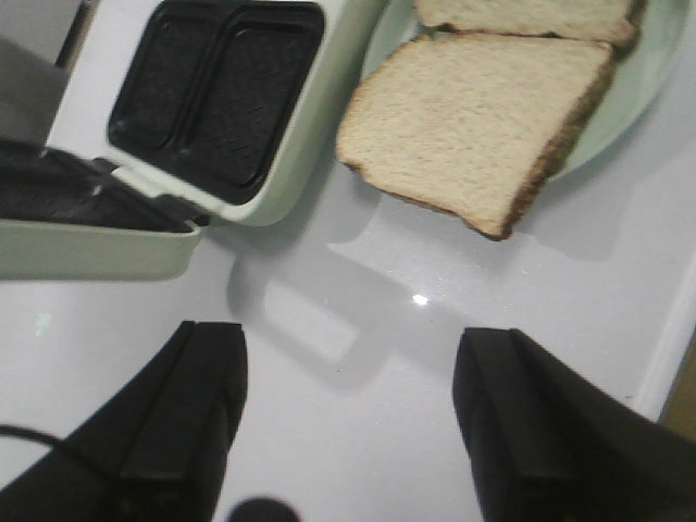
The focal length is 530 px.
(1) Tell me the distance from the viewpoint to the spot at column 231, row 178.
1) 353 millimeters
2) 166 millimeters
Solution: 1)
(2) Using depth, how far is the spot at column 561, row 297 from the spot at column 231, row 178?
1) 215 millimeters
2) 364 millimeters
Solution: 1)
(3) What is the depth separation between the spot at column 59, row 492 and the spot at column 419, row 195, the farther of the two?
1) 891 millimeters
2) 552 millimeters
3) 342 millimeters
4) 212 millimeters
Solution: 4)
(4) Need the closer of the spot at column 310, row 61 and the spot at column 561, row 297 to the camera.
1) the spot at column 561, row 297
2) the spot at column 310, row 61
Solution: 1)
(5) How far into the scene is the spot at column 546, row 300, counting from the camera?
1) 422 millimeters
2) 683 millimeters
3) 162 millimeters
4) 261 millimeters
Solution: 4)
(6) I want to know how far the spot at column 569, row 196 is from the camera.
1) 506 millimeters
2) 265 millimeters
Solution: 2)
(7) Distance between the spot at column 310, row 61 and the spot at column 419, row 195 please
1) 79 millimeters
2) 118 millimeters
Solution: 2)
